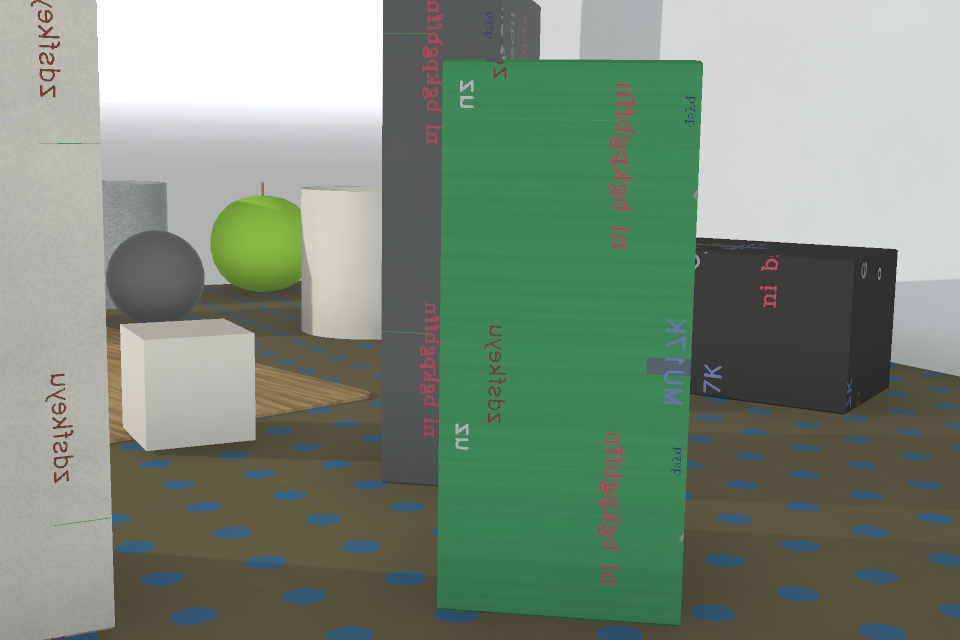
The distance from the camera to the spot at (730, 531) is 38.8 centimeters.
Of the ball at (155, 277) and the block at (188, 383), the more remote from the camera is the ball.
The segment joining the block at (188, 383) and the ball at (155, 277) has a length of 29.1 centimeters.
